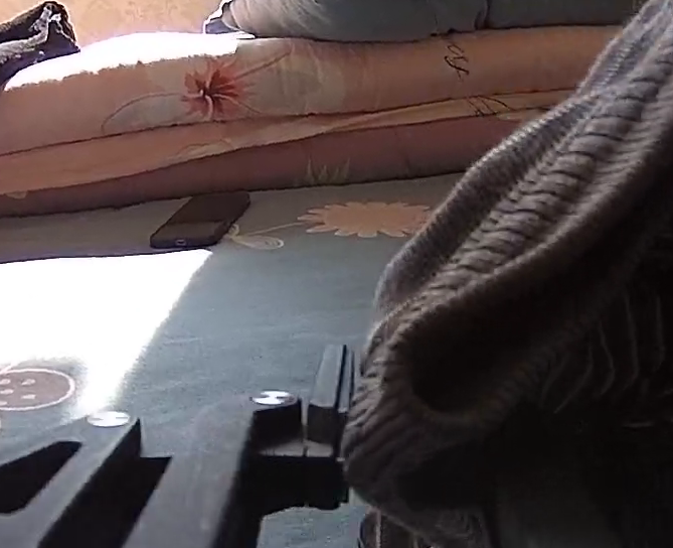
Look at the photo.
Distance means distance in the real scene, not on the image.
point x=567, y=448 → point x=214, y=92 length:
0.884 m
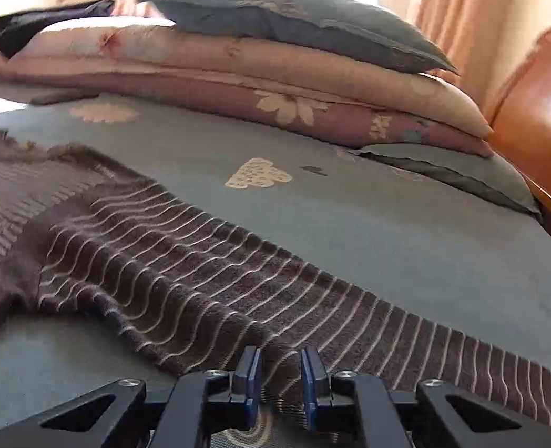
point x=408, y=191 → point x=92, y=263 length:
0.486 m
